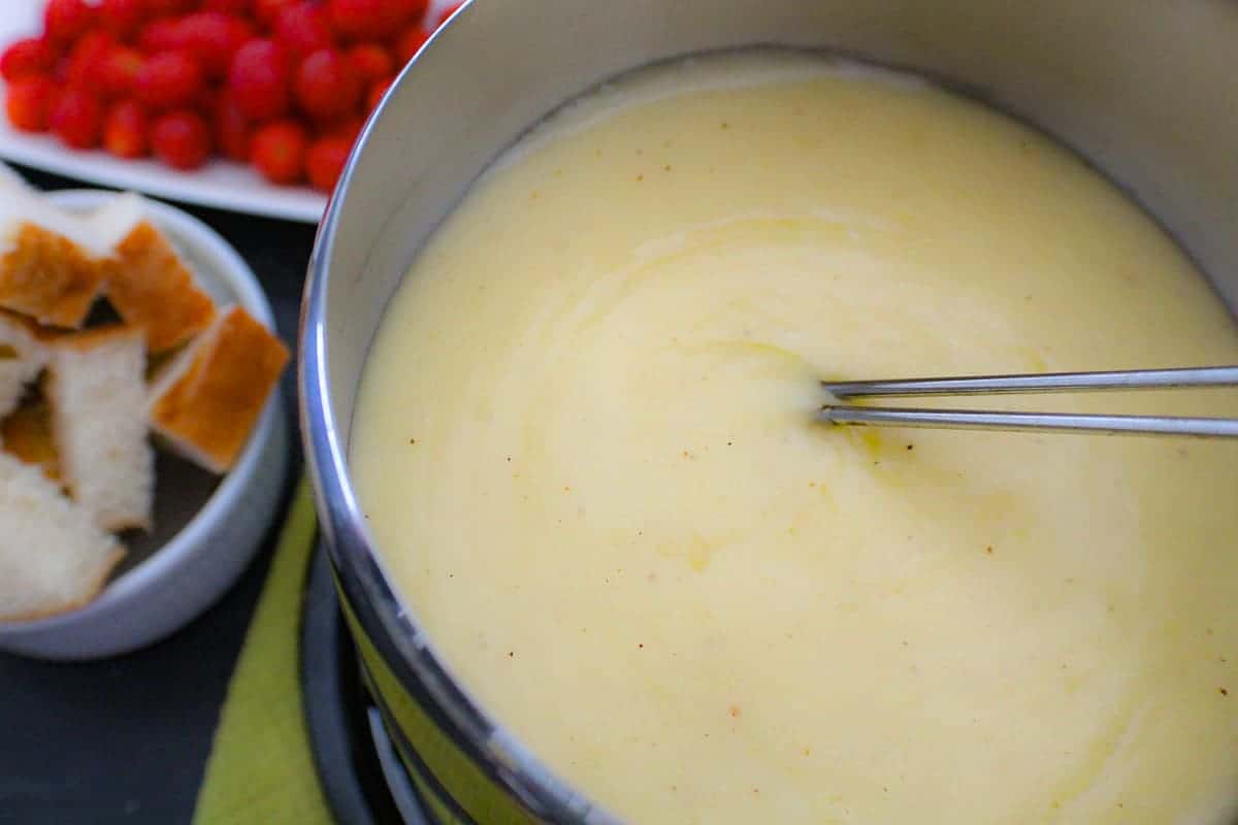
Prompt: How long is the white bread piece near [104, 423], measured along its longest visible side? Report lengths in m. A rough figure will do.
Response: 0.04 m.

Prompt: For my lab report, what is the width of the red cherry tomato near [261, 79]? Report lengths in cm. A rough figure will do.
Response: 2 cm.

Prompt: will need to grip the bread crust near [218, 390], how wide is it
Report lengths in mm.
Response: 22 mm.

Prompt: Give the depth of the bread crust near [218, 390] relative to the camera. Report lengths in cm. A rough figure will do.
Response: 32 cm.

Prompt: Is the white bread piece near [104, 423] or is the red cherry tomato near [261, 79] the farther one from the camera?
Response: The red cherry tomato.

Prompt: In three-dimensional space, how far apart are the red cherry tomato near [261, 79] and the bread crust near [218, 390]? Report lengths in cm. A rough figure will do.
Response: 12 cm.

